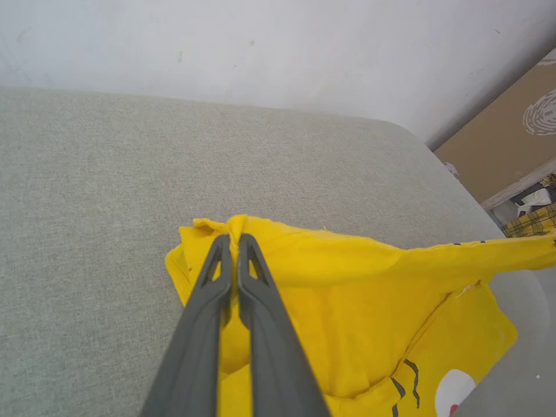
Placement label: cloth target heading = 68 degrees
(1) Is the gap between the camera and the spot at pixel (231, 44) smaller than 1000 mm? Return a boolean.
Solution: true
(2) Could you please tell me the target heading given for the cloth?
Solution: The target heading given for the cloth is 68 degrees.
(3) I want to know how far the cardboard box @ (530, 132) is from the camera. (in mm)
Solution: 914 mm
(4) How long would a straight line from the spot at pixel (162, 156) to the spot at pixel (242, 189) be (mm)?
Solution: 97 mm
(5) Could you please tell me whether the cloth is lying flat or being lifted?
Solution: Partly lifted and bunched up
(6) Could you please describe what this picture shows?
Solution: A dark two-fingered gripper is at a yellow cloth with black markings on a grey surface, with a pale wall behind and brown cardboard off to the right.
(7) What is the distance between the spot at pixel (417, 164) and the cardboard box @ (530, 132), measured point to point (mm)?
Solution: 617 mm
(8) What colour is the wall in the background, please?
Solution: The wall is white.
